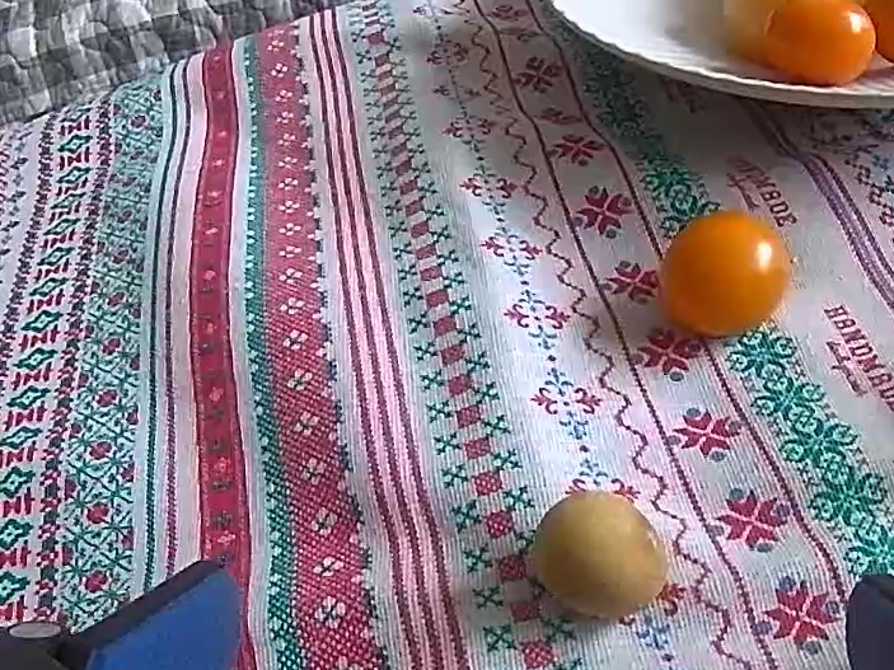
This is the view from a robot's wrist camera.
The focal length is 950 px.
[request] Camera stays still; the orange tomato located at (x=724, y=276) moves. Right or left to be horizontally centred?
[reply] left
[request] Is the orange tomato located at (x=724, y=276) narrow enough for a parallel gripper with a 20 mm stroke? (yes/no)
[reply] no
